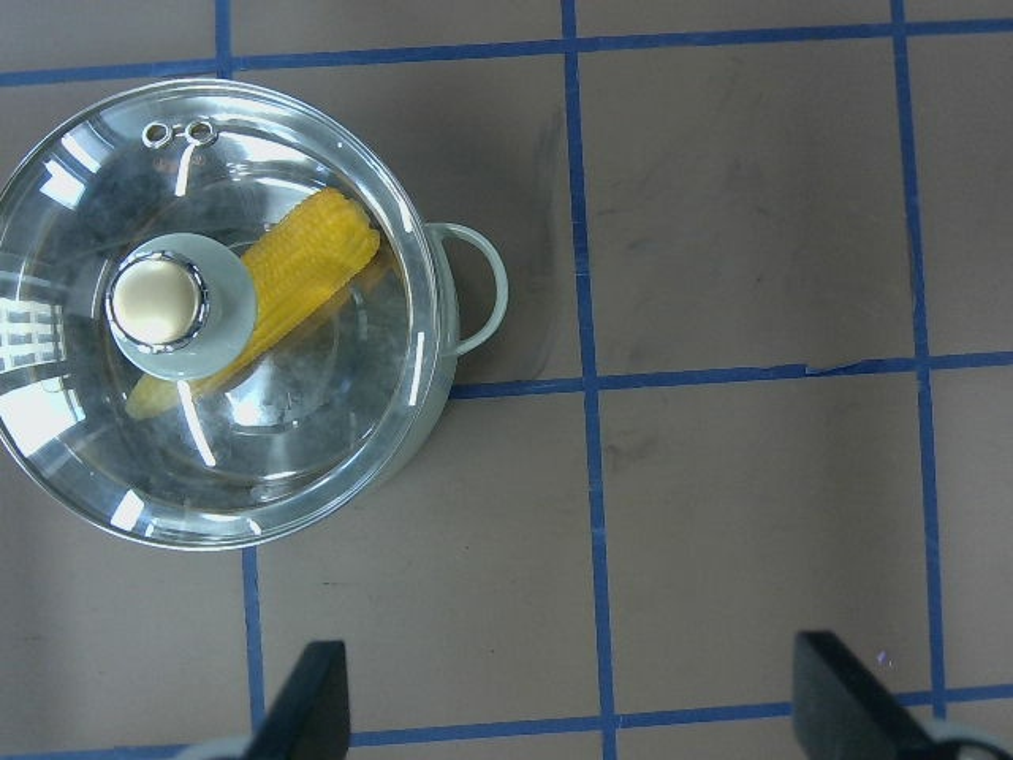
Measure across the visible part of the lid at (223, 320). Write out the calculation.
Actual size: about 23.9 cm
Edge pixels: (223, 83), (223, 545)
Apparent size = 545 - 83 = 462 px
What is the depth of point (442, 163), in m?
0.511
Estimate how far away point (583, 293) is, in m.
0.513
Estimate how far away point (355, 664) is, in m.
0.510
